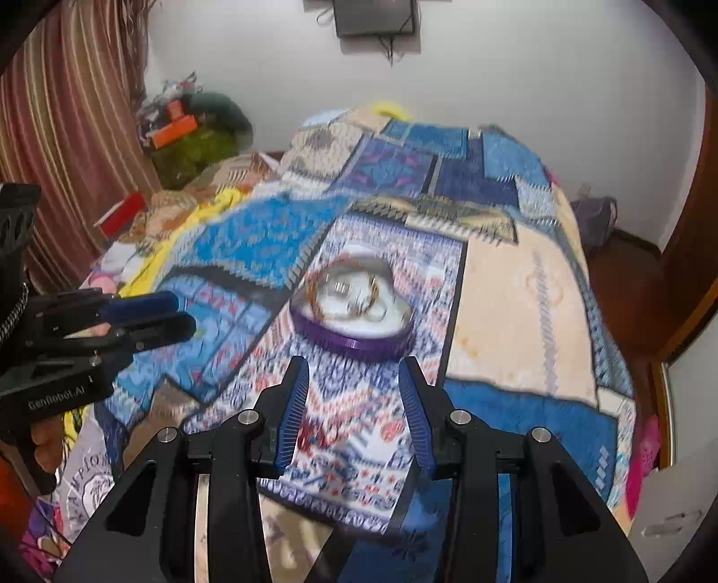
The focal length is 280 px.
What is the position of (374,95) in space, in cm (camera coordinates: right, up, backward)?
(13.3, 107.6, -119.4)

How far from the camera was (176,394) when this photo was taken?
0.669 feet

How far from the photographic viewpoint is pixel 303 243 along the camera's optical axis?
13.37 inches

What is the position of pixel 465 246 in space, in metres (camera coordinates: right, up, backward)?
(0.143, 0.062, -0.318)

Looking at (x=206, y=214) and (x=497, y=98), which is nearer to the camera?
(x=206, y=214)

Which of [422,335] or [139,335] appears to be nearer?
[139,335]

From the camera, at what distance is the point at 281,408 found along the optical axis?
8.4 centimetres

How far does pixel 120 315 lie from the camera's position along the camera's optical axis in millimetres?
135

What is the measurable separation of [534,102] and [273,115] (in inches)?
59.67

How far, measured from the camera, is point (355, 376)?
8.19 inches

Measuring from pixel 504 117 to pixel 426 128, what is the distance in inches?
29.14

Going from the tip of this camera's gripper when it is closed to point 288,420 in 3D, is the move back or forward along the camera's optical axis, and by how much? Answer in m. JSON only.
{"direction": "back", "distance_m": 0.048}

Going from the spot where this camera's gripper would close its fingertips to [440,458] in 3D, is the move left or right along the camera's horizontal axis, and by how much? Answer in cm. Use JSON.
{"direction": "right", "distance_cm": 2.4}

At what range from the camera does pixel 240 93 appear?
4.351 feet

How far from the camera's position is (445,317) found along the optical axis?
0.25m

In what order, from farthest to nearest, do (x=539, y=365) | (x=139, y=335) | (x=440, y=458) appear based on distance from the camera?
(x=539, y=365) → (x=139, y=335) → (x=440, y=458)

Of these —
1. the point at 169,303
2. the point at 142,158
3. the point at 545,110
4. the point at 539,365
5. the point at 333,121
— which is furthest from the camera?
the point at 142,158

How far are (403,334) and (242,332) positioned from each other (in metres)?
0.15

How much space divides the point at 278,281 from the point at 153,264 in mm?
385

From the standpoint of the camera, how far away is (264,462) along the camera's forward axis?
0.06m

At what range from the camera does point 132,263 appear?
25.46 inches

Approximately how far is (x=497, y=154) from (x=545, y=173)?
0.15 m

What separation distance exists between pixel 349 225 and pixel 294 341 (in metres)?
0.18

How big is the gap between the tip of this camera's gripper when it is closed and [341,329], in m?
0.08

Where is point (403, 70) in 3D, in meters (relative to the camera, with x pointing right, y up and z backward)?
(0.272, 1.150, -1.040)

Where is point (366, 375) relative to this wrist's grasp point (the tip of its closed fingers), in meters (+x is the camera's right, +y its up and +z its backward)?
(0.012, -0.024, -0.079)

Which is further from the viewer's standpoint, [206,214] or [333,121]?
[333,121]
